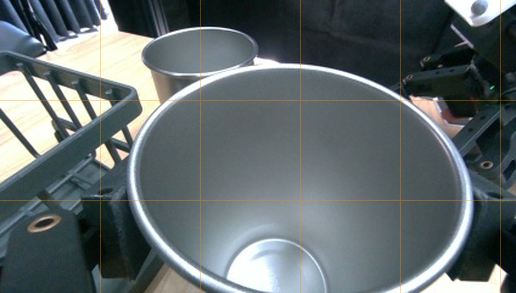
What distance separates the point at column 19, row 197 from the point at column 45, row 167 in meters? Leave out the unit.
0.010
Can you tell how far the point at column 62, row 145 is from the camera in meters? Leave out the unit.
0.084
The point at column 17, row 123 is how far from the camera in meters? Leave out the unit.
0.259
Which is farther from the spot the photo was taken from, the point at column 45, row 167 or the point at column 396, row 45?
point at column 396, row 45
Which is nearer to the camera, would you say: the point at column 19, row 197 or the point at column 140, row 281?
point at column 19, row 197
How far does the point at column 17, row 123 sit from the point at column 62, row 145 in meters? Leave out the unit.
0.249
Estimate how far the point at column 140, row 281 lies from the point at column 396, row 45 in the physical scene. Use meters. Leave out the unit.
1.062
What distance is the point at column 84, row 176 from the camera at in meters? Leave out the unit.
0.164
